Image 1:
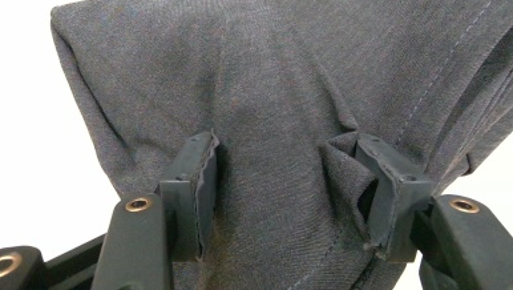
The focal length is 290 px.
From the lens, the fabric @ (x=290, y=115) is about 0.119 m away.
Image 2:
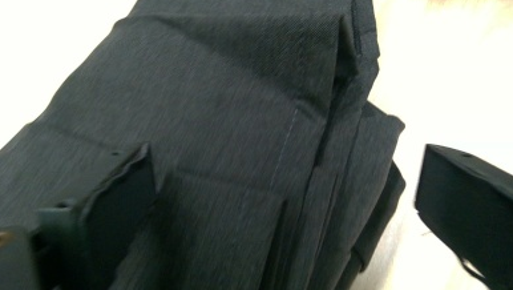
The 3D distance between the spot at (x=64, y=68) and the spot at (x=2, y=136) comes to 0.054 m.
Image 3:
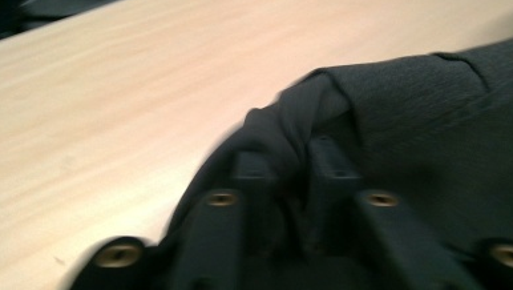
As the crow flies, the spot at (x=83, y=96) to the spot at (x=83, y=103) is 0.009 m.
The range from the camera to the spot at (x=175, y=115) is 0.277 m.
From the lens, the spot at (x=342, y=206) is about 0.080 m away.
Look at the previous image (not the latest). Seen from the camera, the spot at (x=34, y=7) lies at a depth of 0.209 m.
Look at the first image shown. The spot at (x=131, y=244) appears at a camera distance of 0.061 m.
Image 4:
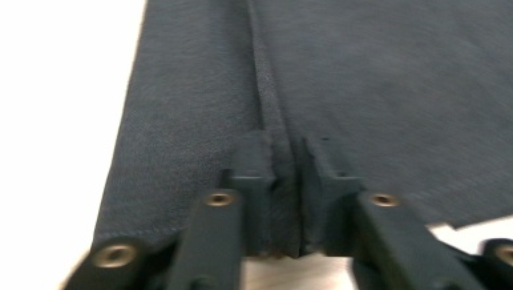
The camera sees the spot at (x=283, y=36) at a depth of 0.142 m.
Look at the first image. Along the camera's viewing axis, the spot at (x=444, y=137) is 0.104 m out.
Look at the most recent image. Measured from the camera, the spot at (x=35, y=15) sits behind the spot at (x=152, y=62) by 0.025 m.
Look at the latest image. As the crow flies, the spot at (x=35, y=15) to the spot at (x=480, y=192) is 0.229 m.
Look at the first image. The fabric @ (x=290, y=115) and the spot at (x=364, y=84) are 0.039 m apart.
